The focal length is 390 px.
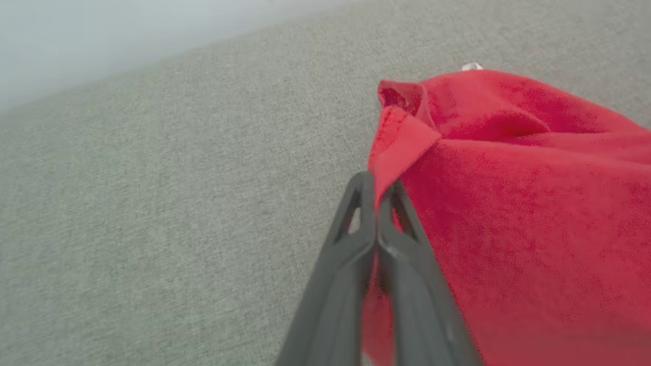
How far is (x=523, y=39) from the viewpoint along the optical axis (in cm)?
22.5

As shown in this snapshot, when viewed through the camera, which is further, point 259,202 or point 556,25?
point 556,25

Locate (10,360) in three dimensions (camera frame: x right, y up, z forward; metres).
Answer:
(-0.135, -0.077, 0.171)

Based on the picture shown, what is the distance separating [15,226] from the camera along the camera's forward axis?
0.701 feet

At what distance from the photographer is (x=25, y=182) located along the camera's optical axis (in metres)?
0.232

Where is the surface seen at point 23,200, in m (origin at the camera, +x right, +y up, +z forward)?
(-0.168, -0.010, 0.223)

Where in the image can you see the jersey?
[605, 250]

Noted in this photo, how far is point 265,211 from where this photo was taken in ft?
0.613

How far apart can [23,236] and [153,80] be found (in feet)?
0.413

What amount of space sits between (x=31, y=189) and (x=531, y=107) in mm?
276

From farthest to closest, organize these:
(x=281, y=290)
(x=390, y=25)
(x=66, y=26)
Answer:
1. (x=66, y=26)
2. (x=390, y=25)
3. (x=281, y=290)

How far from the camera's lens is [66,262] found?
193 mm

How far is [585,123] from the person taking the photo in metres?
0.168

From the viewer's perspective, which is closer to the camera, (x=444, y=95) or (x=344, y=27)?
(x=444, y=95)

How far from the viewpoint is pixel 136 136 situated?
0.237 metres

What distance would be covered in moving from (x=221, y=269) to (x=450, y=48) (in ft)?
0.606

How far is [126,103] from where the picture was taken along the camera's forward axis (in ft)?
0.860

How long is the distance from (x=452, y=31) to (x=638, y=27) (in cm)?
11.3
